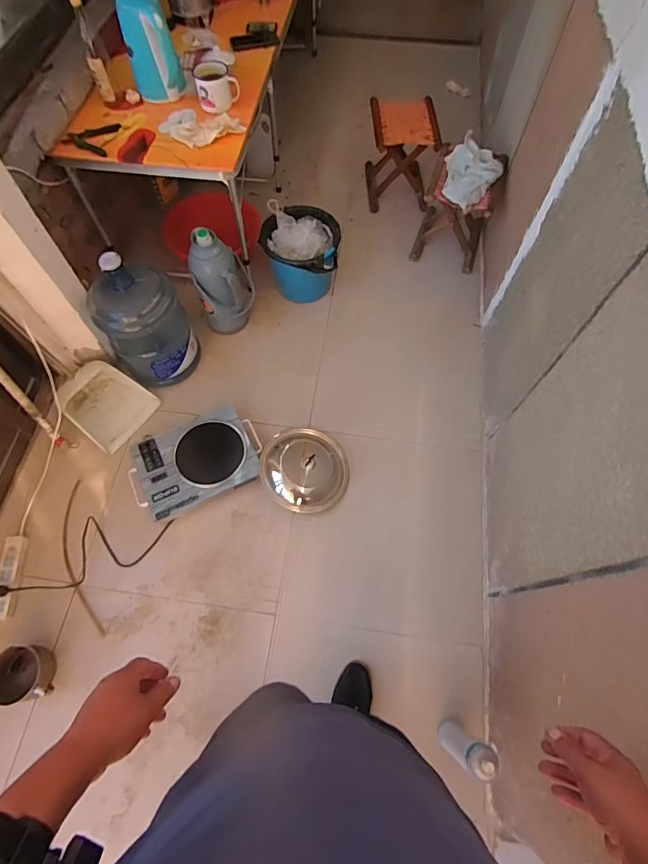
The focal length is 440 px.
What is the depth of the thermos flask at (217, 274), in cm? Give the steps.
Opposite edges: (199, 227), (240, 331)
Real size ≈ 37.6 cm
Size in pixels = √((240 − 199)² + (331 − 227)²) = 112 px
Depth = focal length × real size / size in pixels = 440 × 37.6 / 112 = 147.7 cm
